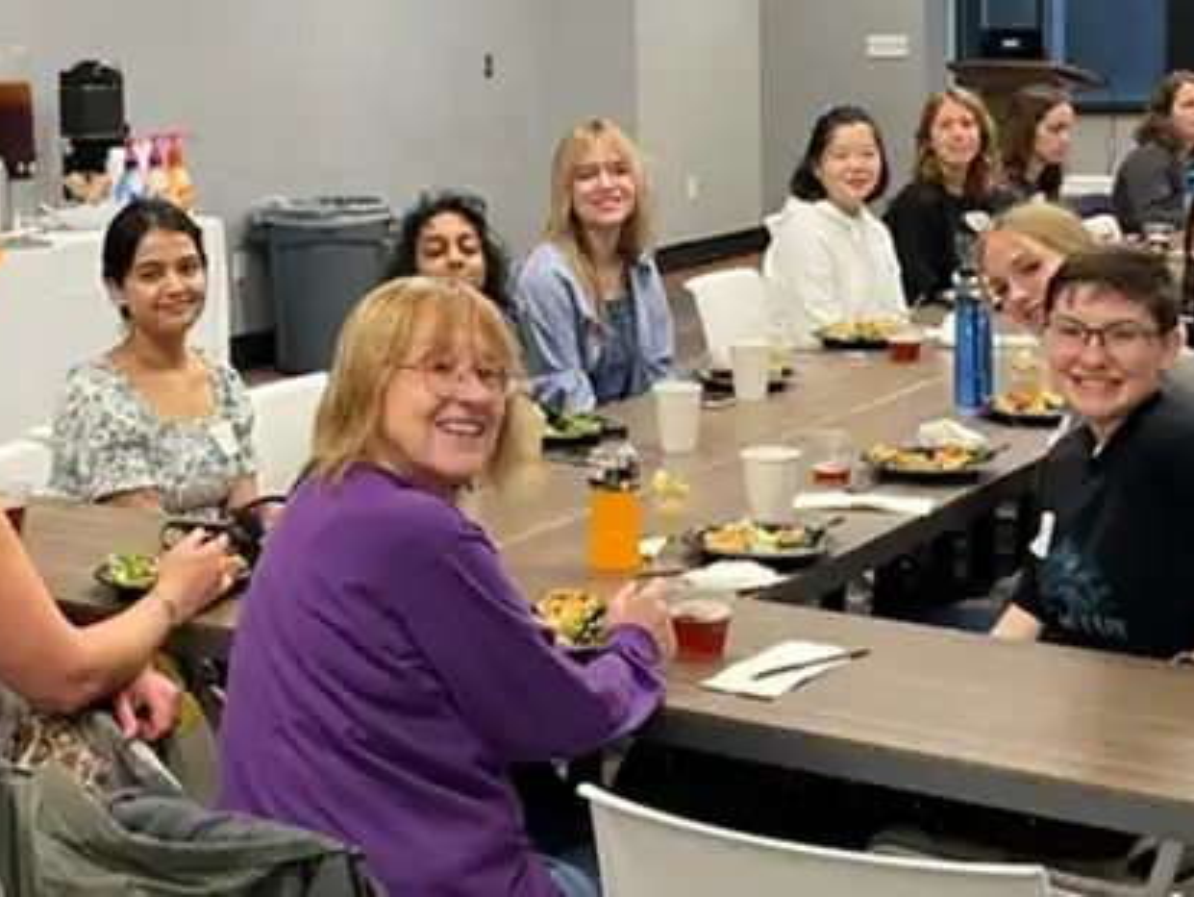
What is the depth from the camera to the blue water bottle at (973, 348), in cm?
451.8
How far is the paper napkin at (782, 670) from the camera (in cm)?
258.4
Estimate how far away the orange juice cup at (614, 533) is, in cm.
319.3
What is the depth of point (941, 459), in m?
3.855
